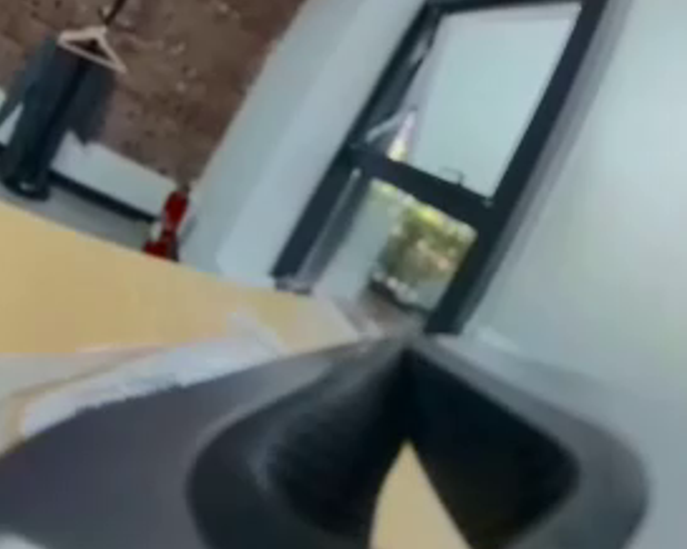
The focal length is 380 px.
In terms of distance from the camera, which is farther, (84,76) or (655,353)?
(84,76)

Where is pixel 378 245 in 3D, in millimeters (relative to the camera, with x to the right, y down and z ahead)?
(154, -124, 1693)

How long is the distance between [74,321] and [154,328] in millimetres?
93

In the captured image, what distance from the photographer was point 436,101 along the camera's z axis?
147.9cm

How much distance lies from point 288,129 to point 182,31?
1315 millimetres

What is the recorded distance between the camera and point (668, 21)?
68.3 centimetres

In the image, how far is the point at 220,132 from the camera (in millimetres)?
2465

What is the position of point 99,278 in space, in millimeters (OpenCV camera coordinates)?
(-308, 19, 463)

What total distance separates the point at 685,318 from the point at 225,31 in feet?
9.00

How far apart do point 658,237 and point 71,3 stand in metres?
3.00

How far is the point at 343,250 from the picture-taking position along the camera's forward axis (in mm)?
1855

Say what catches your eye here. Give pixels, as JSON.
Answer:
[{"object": "bag", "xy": [8, 401]}]

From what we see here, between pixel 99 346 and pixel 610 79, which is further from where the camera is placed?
pixel 610 79

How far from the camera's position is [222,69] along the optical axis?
88.99 inches

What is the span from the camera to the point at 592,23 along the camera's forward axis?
0.77 m

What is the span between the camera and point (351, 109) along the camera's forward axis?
1.60 m

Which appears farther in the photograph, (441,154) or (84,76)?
(84,76)

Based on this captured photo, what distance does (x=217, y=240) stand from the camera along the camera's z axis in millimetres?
1758
